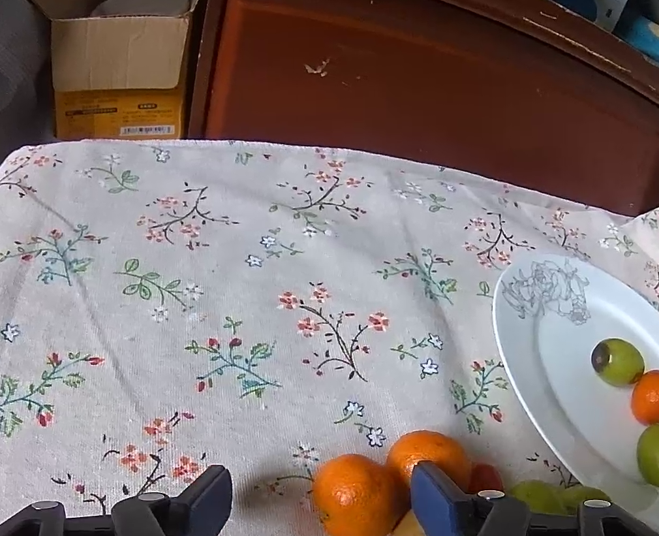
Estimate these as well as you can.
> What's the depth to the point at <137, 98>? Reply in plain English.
From the viewpoint of this photo, the point at <137, 98> is 420 millimeters away.
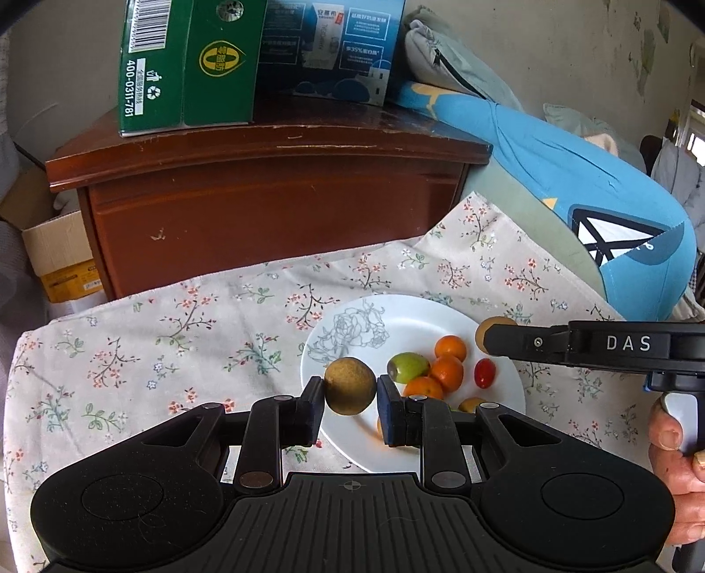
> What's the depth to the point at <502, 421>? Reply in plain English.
From the viewpoint of this photo, the point at <502, 421> is 87 millimeters away.
